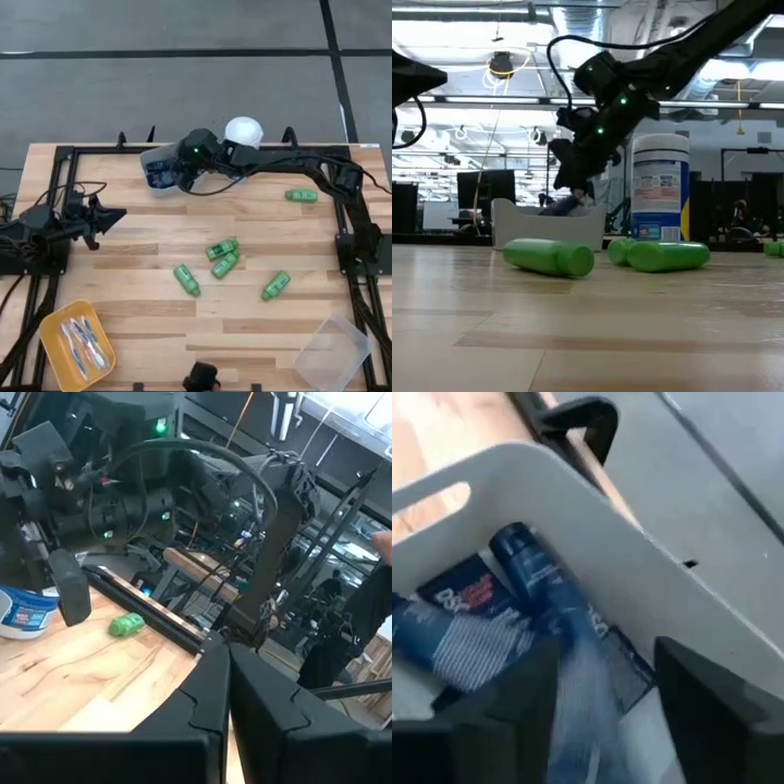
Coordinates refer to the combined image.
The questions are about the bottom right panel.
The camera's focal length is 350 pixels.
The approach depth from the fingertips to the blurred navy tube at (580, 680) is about 5.6 centimeters.
